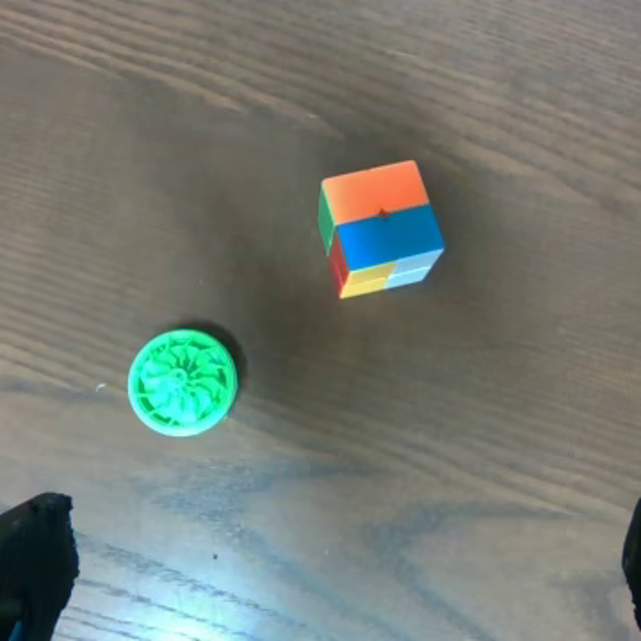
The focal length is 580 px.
**Someone wants to drag the green round toy to the multicoloured cube near (383, 243). Do they drag it right or left in the picture?**
right

**So if the arm pushes the gripper 70 millimetres forward, do the fingertips end up past the green round toy or not? Reply YES or NO.**
NO

**is the multicoloured cube near (383, 243) down or up from the green round toy in the frame**
up

